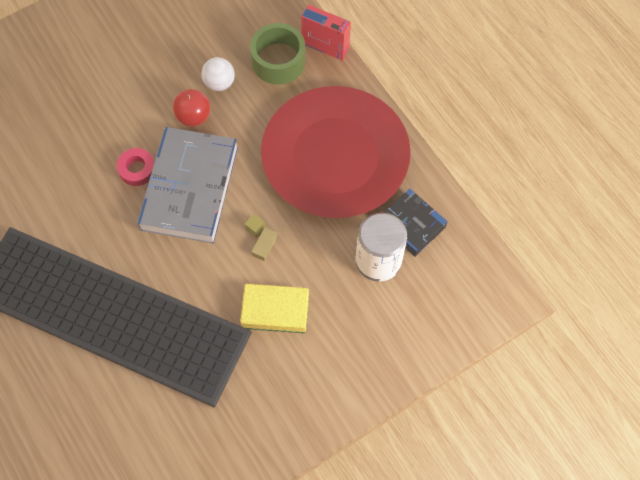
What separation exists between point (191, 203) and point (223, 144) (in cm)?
11.9

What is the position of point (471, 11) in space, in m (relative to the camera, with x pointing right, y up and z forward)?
(0.399, 0.601, 2.543)

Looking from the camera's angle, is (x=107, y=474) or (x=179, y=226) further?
(x=179, y=226)

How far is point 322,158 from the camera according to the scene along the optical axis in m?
1.628

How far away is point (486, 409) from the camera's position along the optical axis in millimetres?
2125

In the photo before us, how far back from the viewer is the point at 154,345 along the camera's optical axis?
1487 millimetres

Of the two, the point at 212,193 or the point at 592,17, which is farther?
the point at 592,17

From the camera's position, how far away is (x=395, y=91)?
2.445 meters

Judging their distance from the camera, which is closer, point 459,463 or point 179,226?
point 179,226

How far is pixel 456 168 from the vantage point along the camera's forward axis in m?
2.360

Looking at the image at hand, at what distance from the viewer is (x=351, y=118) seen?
1.658 meters

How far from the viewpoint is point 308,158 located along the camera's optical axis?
1628mm

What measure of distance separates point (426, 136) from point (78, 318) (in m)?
1.162

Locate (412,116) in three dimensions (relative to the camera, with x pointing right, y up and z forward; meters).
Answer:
(0.231, 0.309, 2.417)

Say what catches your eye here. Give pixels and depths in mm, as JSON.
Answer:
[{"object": "book", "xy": [188, 185], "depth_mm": 1579}, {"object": "sponge", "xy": [274, 308], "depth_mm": 1495}]

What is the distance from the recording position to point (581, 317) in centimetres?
221.0

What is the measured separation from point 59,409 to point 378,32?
4.690 ft

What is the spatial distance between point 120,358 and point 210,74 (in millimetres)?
503
